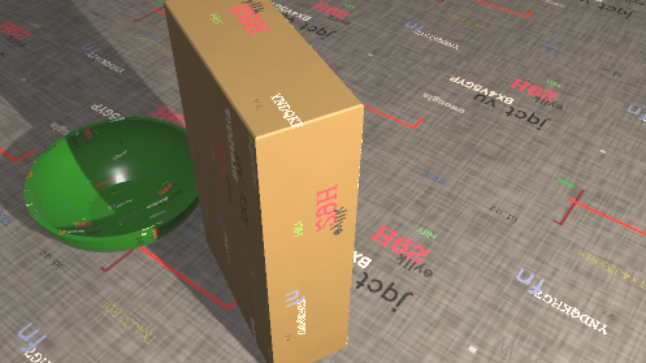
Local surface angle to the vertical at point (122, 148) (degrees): 46 deg
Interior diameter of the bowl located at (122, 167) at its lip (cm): 11.8 cm
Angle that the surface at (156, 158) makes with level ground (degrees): 36 deg
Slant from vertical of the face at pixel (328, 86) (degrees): 90 deg
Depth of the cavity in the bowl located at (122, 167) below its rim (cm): 3.5 cm
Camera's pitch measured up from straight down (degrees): 45 deg
